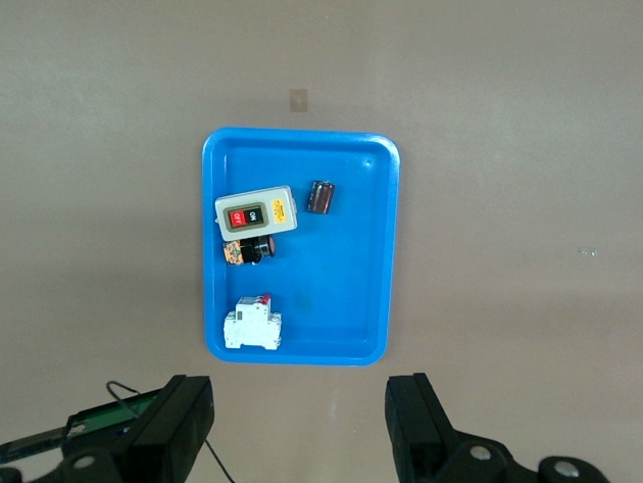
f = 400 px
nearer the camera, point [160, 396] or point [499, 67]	point [160, 396]
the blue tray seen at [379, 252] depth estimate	56 cm
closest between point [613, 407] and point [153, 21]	point [153, 21]
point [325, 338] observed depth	60 cm
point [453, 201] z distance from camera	57 cm
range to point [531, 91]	54 cm
